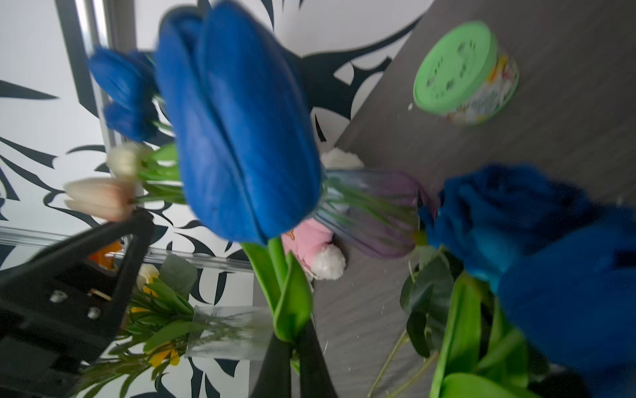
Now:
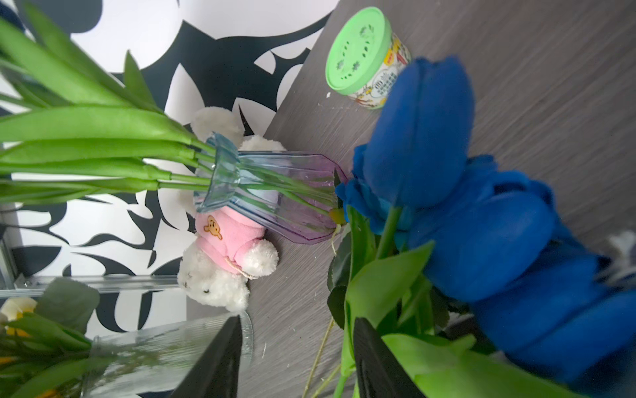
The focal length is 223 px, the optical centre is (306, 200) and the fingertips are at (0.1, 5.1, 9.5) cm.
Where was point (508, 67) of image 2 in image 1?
out of view
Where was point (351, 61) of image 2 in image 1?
[445, 79]
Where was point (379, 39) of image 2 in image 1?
[481, 59]
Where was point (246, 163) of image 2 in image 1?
[333, 181]
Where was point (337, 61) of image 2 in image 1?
[427, 78]
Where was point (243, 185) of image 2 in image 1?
[328, 200]
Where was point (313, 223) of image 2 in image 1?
[389, 238]
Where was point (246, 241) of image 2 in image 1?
[316, 244]
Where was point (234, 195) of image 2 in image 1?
[320, 209]
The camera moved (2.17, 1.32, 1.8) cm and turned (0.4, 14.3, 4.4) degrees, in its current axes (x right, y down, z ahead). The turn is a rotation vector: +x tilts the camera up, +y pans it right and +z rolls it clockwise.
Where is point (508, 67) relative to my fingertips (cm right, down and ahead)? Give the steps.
In image 1: out of view, so can't triangulate
Depth by eye ≈ 15.4 cm
Right of the camera ≈ 14.1 cm
Down from the camera ≈ -8.6 cm
Offset = (right, down, depth) - fingertips = (14.1, -8.6, 15.4) - (0.1, 5.1, 9.5) = (14.0, -13.7, 5.9) cm
Between the fingers? no
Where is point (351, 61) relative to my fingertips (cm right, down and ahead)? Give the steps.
In image 1: (445, 79)
Lens distortion: small
Without the rotation = (445, 79) rotated by (-0.4, -14.3, -4.4) degrees = (368, 86)
Parallax in y = 86 - 61 = 25 px
Pixels from centre = 86 - 200 = -114 px
Depth = (focal length × move down - pixels from centre × move ahead) / parallax = (223 × 1.32 - (-114) × 1.8) / 25 = (294.36 - (-205.2)) / 25 = 499.56 / 25 = 20.0 cm
Right of the camera ≈ 4.1 cm
Down from the camera ≈ -11.6 cm
Offset = (right, down, depth) - fingertips = (4.1, -11.6, 20.0) - (0.1, 5.1, 9.5) = (4.0, -16.7, 10.5) cm
Between the fingers? no
